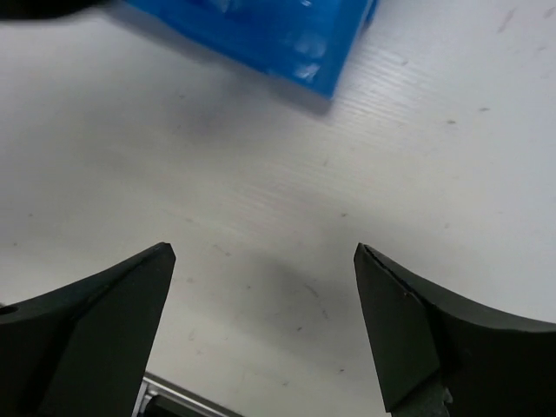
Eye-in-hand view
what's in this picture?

a close view of a pale, marked-up surface with two dark gripper fingers at the bottom, part of a shiny blue object at the top and a dark thing with a silvery edge in the bottom left.

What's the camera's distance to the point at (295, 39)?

approximately 23.3 cm

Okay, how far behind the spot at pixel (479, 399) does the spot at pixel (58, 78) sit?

approximately 20.7 cm

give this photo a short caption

gripper over a scuffed white surface

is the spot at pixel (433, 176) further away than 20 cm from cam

yes

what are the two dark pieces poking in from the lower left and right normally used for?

they're gripper fingers, used for grabbing and holding things.

